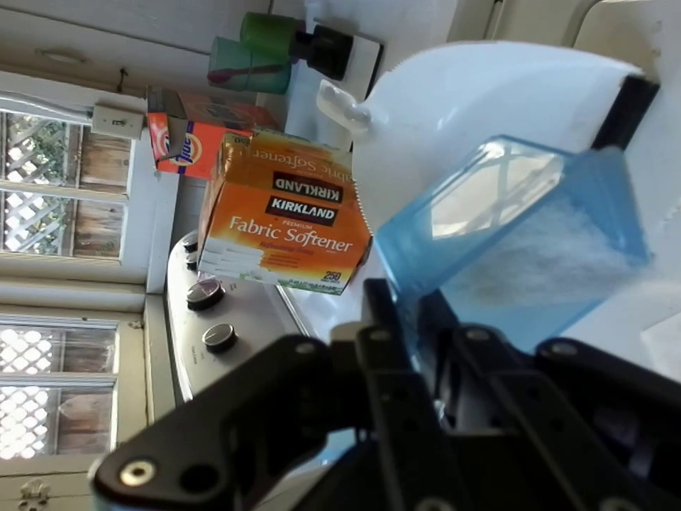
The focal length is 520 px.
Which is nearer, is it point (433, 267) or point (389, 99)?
point (433, 267)

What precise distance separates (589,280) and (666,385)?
0.184ft

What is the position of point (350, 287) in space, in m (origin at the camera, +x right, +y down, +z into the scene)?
(0.012, 0.039, 0.644)

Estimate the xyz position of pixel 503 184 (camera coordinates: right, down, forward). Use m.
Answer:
(0.048, -0.021, 0.159)

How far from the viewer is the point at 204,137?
0.859 metres

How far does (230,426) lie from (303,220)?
1.550ft

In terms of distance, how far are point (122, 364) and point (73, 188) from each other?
2.380 ft

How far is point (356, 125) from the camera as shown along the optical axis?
1.648ft

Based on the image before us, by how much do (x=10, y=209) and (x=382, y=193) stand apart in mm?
1478

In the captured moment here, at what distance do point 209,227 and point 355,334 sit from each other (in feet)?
1.432

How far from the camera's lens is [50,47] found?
46.31 inches

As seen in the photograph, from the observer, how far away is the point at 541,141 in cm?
38.1

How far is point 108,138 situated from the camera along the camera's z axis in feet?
4.946

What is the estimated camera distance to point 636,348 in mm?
306

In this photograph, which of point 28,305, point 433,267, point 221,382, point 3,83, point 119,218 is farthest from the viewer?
point 119,218

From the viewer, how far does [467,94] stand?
445mm

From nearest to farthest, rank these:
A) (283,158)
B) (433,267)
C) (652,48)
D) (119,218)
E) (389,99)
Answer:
(433,267)
(652,48)
(389,99)
(283,158)
(119,218)

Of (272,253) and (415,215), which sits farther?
(272,253)

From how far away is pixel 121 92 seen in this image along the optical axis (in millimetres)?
1245

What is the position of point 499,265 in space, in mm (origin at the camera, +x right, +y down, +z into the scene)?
(47, 3, 159)

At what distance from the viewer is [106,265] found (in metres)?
1.385

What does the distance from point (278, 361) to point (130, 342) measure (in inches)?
47.66

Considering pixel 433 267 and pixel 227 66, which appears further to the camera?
pixel 227 66
